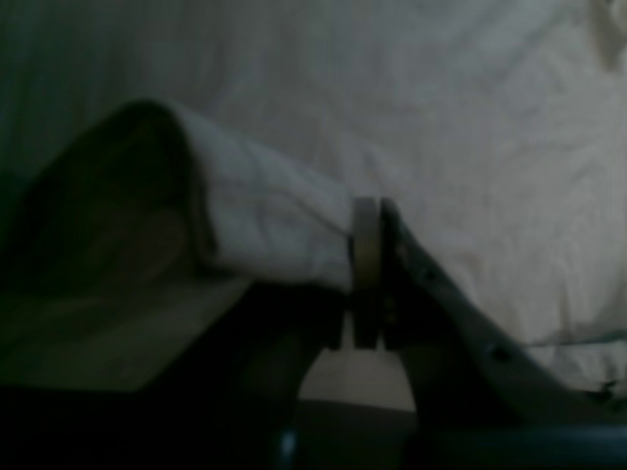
Q1. how far between point (48,83) and point (474,47)
(Unit: cm) Round it. Spell it out.
A1. Twenty-three centimetres

Q2. the depth at point (474,47), in cm? Round it. Spell it out.
A2. Twenty-two centimetres

Q3. Quick one: point (121,58) or point (497,186), which is farther out from the camera?
A3. Point (497,186)

Q4. Give the 3D distance separating point (497,186) and point (19,66). (Unit: cm) Round it. Spell it out.
A4. Twenty-four centimetres

Q5. Which is nearer to us in this shot, point (48,83) or point (611,100)?
A5. Point (48,83)

